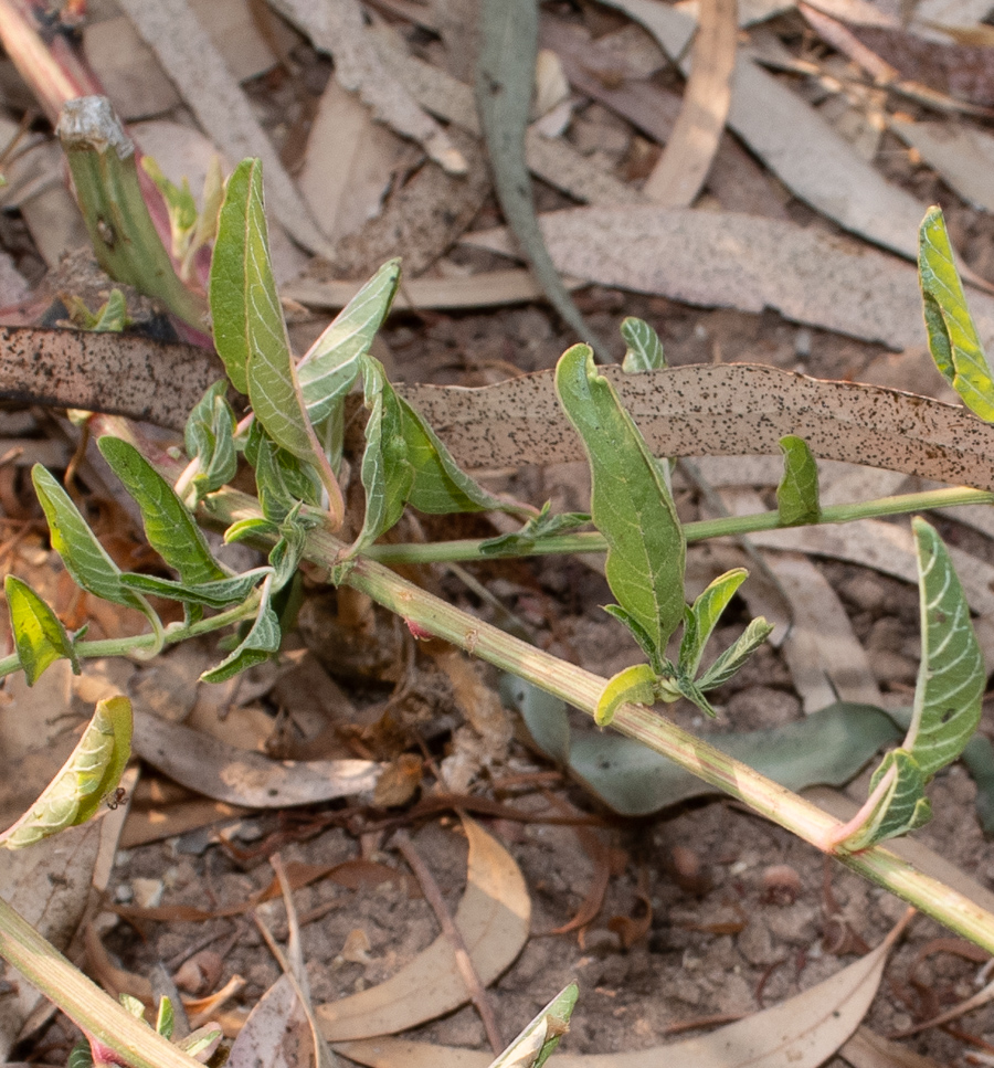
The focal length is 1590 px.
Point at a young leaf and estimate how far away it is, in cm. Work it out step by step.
Position in the image: (260, 328)
Endpoints: (230, 179), (336, 520)
Apparent size = √((336 − 230)² + (520 − 179)²) = 357 px
True size ≈ 4.8 cm
Depth = focal length × true size ÷ apparent size = 1590 × 4.8 ÷ 357 = 21.4 cm
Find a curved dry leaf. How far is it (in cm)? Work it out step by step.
Position in the image: (244, 768)
Endpoints: (131, 746), (370, 790)
Apparent size = √((370 − 131)² + (790 − 746)²) = 243 px
True size ≈ 4.4 cm
Depth = focal length × true size ÷ apparent size = 1590 × 4.4 ÷ 243 = 28.8 cm
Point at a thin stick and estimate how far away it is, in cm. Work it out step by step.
Position in the image: (453, 937)
Endpoints: (402, 828), (501, 1049)
Apparent size = √((501 − 402)² + (1049 − 828)²) = 242 px
True size ≈ 4.2 cm
Depth = focal length × true size ÷ apparent size = 1590 × 4.2 ÷ 242 = 27.6 cm
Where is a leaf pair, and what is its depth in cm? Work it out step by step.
Position in the image: (645, 541)
Endpoints: (585, 346), (701, 707)
Apparent size = √((701 − 585)² + (707 − 346)²) = 379 px
True size ≈ 4.8 cm
Depth = focal length × true size ÷ apparent size = 1590 × 4.8 ÷ 379 = 20.1 cm
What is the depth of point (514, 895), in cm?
27.7
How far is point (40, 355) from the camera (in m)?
0.256
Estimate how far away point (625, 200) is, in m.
0.372
